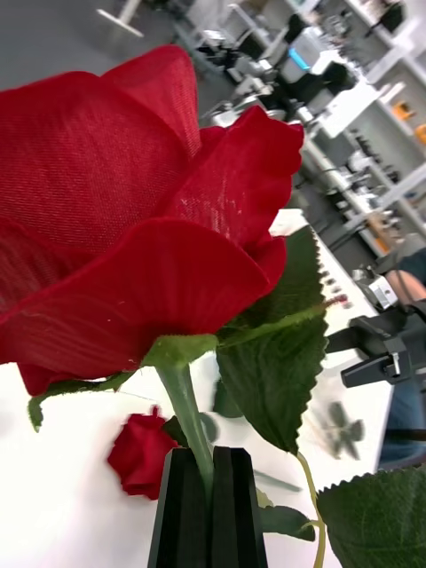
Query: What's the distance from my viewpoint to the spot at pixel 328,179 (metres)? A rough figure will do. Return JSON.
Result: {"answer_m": 2.8}
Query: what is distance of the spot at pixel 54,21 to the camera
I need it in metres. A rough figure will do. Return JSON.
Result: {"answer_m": 2.8}
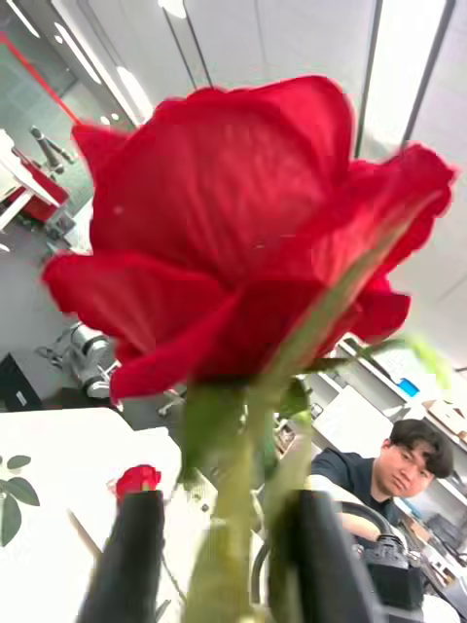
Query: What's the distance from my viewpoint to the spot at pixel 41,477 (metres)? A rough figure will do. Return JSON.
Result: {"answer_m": 0.6}
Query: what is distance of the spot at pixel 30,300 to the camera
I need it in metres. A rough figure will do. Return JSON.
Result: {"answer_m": 3.6}
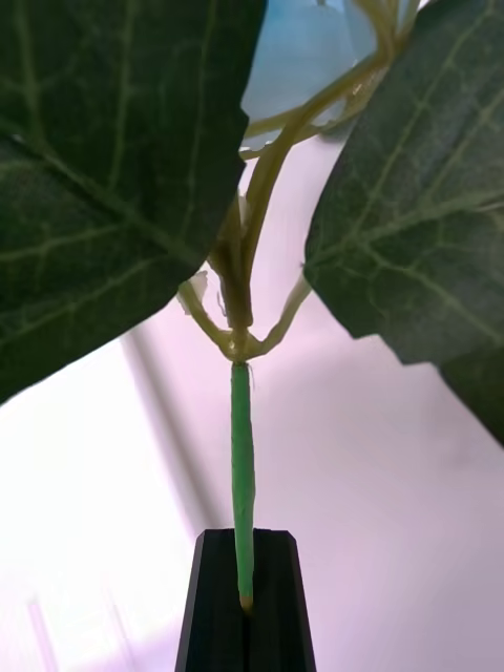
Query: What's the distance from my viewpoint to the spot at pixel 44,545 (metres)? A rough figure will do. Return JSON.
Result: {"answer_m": 0.3}
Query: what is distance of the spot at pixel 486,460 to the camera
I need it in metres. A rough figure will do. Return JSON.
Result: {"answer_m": 0.3}
